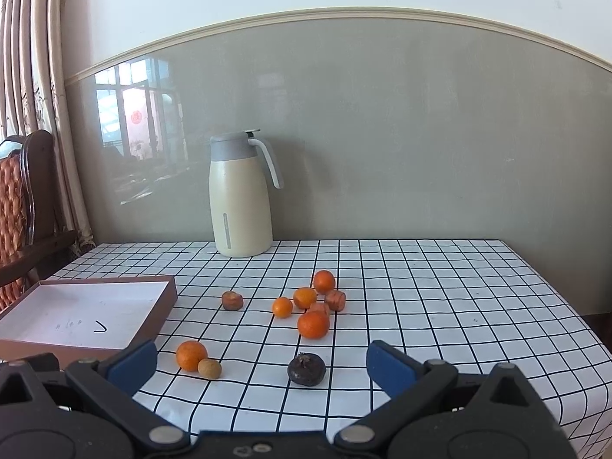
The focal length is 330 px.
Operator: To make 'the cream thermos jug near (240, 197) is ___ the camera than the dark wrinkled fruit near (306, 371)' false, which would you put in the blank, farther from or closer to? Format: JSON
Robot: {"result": "closer to"}
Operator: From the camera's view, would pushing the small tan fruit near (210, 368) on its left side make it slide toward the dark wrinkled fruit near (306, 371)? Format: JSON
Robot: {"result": "yes"}
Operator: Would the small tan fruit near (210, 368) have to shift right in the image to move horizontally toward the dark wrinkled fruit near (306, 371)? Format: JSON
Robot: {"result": "yes"}
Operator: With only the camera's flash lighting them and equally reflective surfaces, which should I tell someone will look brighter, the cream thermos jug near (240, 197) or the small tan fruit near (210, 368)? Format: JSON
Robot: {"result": "the small tan fruit"}
